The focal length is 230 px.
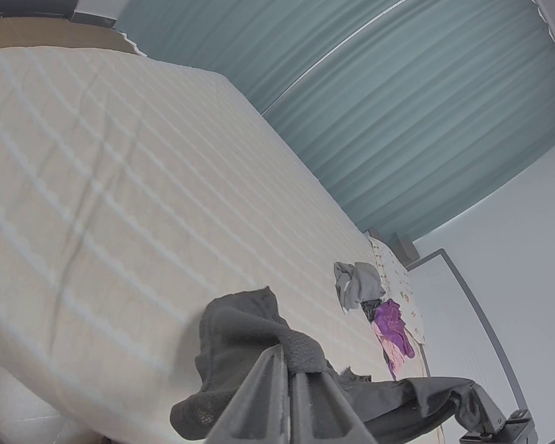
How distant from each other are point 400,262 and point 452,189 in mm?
793

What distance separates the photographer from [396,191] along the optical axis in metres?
1.697

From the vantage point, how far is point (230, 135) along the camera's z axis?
79.5 cm

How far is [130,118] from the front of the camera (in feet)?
1.440

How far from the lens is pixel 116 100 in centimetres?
43.0

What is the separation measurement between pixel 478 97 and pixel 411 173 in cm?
81.8

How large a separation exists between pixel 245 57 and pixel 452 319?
87.65 inches

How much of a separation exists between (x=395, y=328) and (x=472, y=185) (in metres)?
1.600

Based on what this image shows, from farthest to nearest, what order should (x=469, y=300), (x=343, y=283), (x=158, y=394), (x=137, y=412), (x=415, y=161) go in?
(x=415, y=161) > (x=469, y=300) > (x=343, y=283) > (x=158, y=394) > (x=137, y=412)

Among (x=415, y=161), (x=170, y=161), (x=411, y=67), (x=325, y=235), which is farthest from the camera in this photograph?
(x=415, y=161)

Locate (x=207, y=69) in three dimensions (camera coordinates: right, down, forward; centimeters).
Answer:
(-53.4, -115.4, 150.1)

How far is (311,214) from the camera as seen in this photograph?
0.967 m

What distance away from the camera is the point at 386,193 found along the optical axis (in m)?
1.721

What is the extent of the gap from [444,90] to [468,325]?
1.590m

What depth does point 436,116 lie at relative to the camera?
1.351m

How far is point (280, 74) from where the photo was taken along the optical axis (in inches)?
56.91

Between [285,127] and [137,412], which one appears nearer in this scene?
[137,412]

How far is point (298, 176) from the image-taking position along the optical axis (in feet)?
3.748

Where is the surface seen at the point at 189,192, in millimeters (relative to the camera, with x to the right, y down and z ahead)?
(-187, -64, 467)

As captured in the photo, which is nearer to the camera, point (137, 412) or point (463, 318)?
point (137, 412)

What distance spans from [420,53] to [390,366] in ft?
6.151

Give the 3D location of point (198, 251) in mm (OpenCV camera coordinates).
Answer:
(-144, 52, 397)

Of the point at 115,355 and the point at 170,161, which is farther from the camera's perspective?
the point at 170,161
